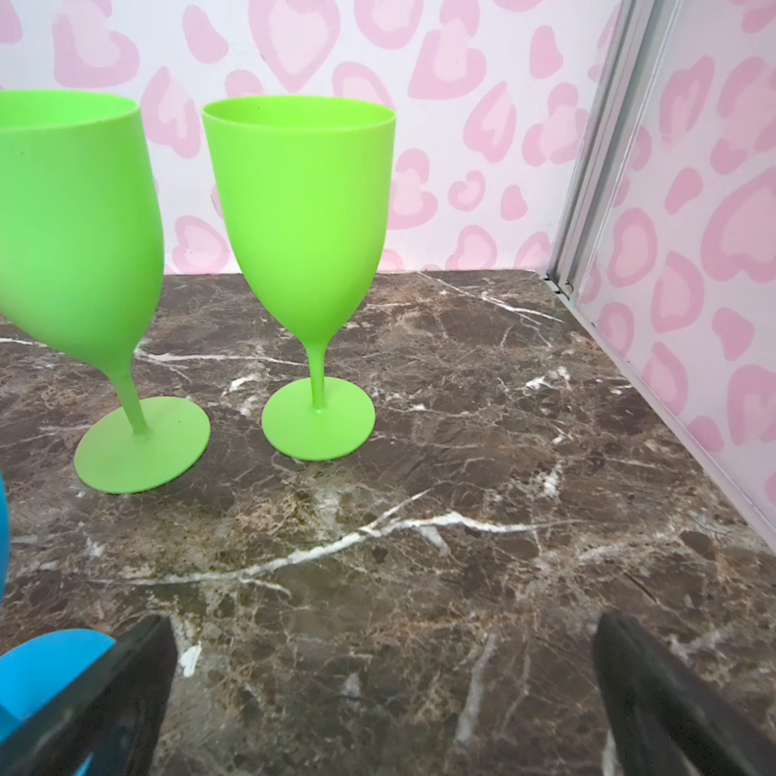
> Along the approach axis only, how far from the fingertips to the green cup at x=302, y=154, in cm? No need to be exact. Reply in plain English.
Projected onto the approach axis, the distance from the fingertips to the green cup at x=302, y=154 comes to 12 cm.
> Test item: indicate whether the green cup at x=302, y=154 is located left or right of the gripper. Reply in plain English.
The green cup at x=302, y=154 lies to the gripper's left.
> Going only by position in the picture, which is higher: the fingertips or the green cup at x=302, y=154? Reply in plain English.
The green cup at x=302, y=154 is higher in the picture.
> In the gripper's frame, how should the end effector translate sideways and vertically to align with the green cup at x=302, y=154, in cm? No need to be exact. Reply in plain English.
Aligning the claw with the green cup at x=302, y=154 in the gripper frame takes 3 cm left and 9 cm up.
